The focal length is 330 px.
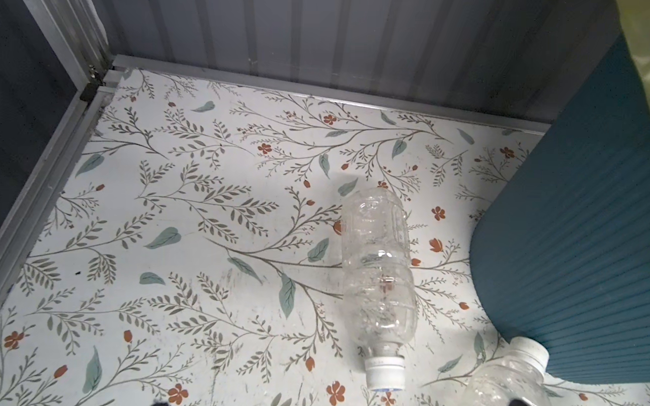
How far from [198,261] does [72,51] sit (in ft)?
1.071

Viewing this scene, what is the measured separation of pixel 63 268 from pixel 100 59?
0.284m

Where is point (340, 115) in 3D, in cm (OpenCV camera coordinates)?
(2.0, -10.3, 43.9)

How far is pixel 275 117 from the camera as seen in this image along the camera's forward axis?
1.392 feet

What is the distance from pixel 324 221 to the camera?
358 millimetres

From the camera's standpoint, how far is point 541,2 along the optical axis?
383mm

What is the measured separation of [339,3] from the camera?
1.330ft

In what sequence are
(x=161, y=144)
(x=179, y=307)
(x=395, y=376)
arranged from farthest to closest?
(x=161, y=144), (x=179, y=307), (x=395, y=376)

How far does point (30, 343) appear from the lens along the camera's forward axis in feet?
0.885

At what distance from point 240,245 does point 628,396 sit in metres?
0.398

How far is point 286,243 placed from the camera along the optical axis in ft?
1.116

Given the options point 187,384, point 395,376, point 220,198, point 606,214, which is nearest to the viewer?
point 606,214

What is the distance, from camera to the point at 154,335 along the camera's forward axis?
282 millimetres

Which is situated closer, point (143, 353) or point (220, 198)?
point (143, 353)

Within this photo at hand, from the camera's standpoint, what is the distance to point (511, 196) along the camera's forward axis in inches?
11.51

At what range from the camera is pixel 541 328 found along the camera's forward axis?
0.267 metres

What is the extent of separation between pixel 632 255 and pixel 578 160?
0.201 ft

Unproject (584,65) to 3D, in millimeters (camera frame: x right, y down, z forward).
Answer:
(336, -165, 434)

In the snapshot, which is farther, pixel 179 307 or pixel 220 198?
pixel 220 198

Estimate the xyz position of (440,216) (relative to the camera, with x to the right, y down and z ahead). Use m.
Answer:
(0.132, 0.015, 0.377)

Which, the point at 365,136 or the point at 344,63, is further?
the point at 344,63

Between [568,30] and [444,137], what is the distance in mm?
178

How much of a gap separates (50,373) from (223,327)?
13.2 cm
